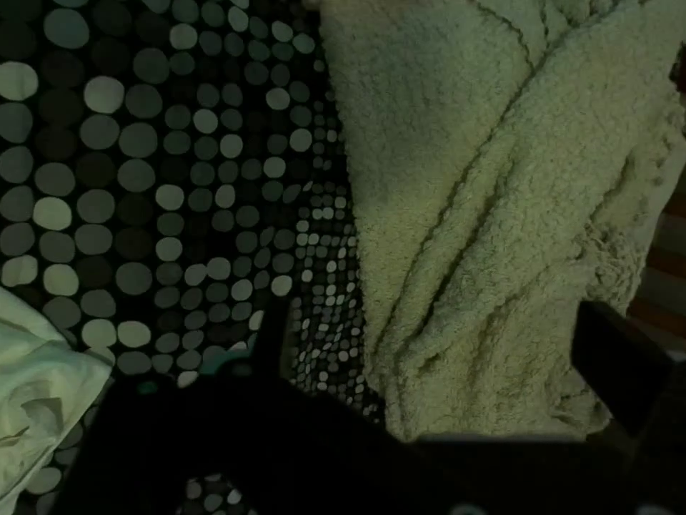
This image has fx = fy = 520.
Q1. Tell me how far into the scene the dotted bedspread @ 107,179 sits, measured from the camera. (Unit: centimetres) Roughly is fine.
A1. 42

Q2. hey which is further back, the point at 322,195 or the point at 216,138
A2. point at 322,195

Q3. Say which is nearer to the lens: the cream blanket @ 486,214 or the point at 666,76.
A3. cream blanket @ 486,214

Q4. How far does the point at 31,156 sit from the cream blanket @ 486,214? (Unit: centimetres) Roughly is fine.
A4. 42

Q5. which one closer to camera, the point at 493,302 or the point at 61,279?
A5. point at 61,279

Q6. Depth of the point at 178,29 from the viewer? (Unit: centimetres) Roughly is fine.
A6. 43

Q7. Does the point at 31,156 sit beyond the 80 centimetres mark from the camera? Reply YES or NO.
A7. NO

